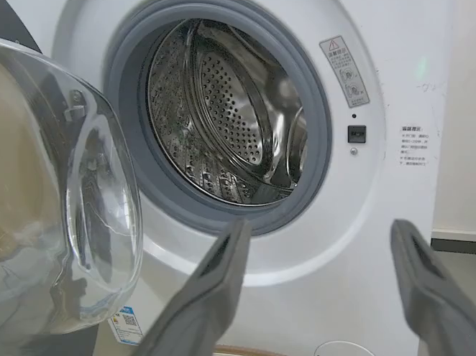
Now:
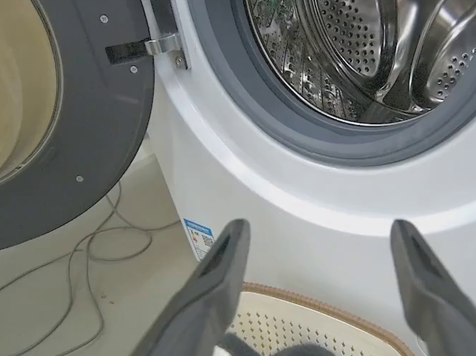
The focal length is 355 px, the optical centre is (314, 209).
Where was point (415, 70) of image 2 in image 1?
[289, 158]
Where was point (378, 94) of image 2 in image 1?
[265, 176]
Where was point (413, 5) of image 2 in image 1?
[280, 113]
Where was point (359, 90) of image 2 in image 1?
[250, 175]
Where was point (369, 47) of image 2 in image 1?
[253, 142]
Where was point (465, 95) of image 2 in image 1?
[305, 185]
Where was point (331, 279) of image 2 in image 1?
[242, 328]
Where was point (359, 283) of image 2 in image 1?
[263, 325]
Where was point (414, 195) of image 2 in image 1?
[289, 251]
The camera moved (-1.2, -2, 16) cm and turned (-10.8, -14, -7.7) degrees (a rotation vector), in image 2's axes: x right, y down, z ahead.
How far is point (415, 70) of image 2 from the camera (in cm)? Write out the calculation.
In image 1: (289, 158)
Lens distortion: small
Without the rotation = (289, 158) rotated by (10.8, 14, 7.7) degrees = (390, 88)
Parallax in x = 390 - 415 = -25 px
Pixels from centre = 390 - 314 = 76 px
Depth = (focal length * move right - pixels from centre * move ahead) / parallax = (355 * (-1.2) - 76 * 16) / (-25) = (-426 - 1216) / (-25) = -1642 / (-25) = 65.7 cm
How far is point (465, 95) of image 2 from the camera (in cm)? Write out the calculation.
In image 1: (305, 185)
Lens distortion: small
Without the rotation = (305, 185) rotated by (10.8, 14, 7.7) degrees = (402, 119)
Parallax in x = 402 - 465 = -63 px
Pixels from centre = 402 - 314 = 88 px
Depth = (focal length * move right - pixels from centre * move ahead) / parallax = (355 * (-1.2) - 88 * 16) / (-63) = (-426 - 1408) / (-63) = -1834 / (-63) = 29.1 cm
